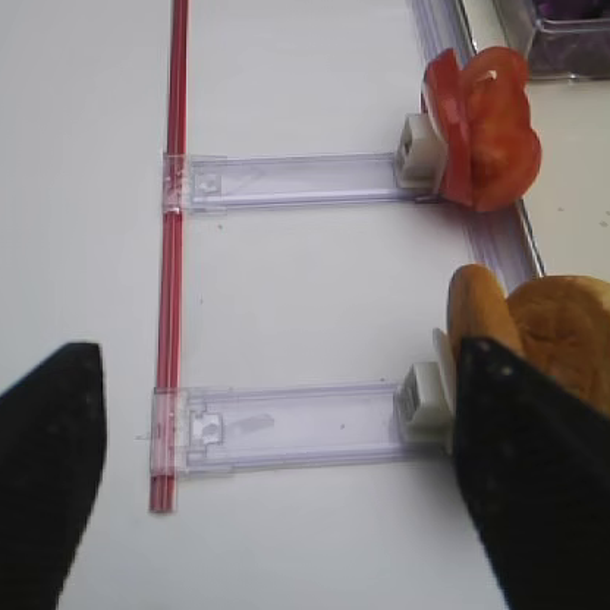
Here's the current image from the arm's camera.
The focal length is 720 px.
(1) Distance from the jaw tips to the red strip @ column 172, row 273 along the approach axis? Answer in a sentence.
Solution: The gripper's remaining advance to be level with the red strip @ column 172, row 273 is 23.8 cm.
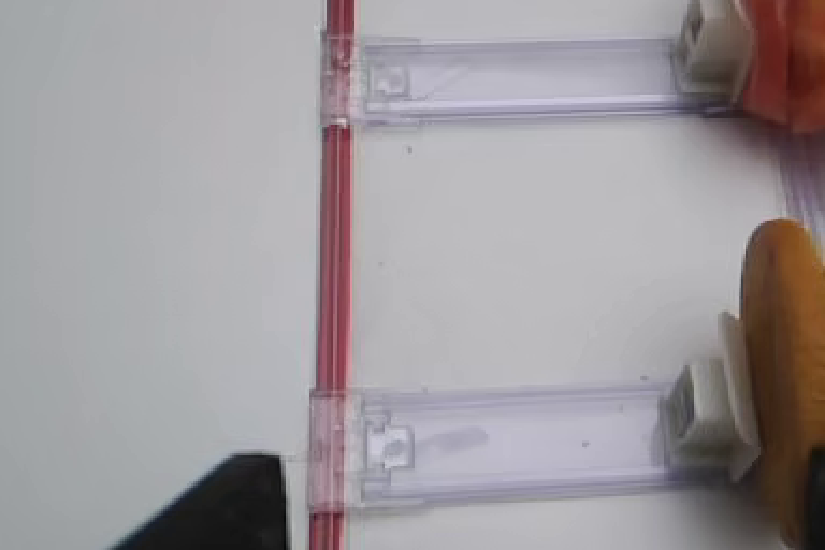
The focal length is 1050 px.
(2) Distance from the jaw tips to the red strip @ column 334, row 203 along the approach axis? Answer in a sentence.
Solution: The gripper's remaining advance to be level with the red strip @ column 334, row 203 is 25.4 cm.
